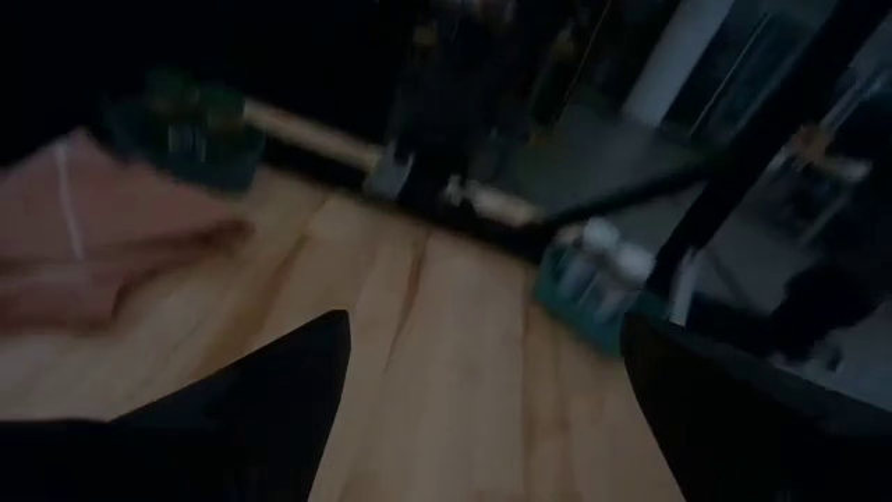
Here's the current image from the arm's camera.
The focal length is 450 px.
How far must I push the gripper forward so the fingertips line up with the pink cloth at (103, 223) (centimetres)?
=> Roughly 29.2 centimetres
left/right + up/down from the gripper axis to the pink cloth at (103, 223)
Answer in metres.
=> 0.324 metres left and 0.056 metres down
